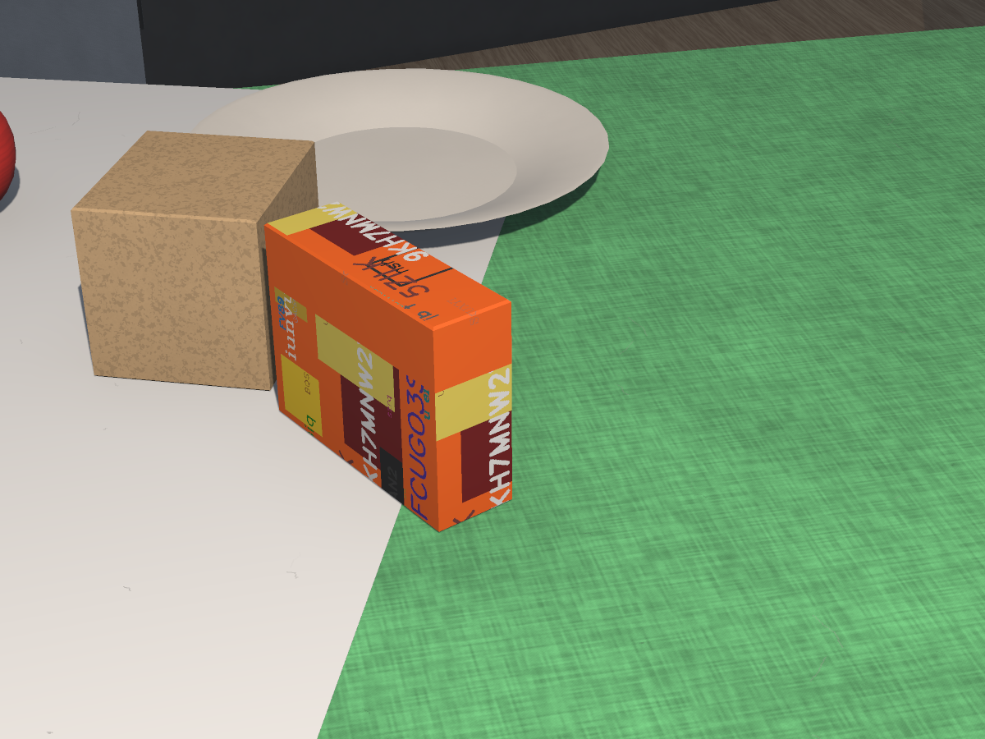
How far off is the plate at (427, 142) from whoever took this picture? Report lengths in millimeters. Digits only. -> 783
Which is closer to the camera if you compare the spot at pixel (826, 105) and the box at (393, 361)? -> box at (393, 361)
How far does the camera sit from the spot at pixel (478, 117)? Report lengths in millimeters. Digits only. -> 798
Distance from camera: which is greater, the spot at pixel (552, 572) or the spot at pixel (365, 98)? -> spot at pixel (365, 98)
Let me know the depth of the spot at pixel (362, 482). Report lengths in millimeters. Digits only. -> 545
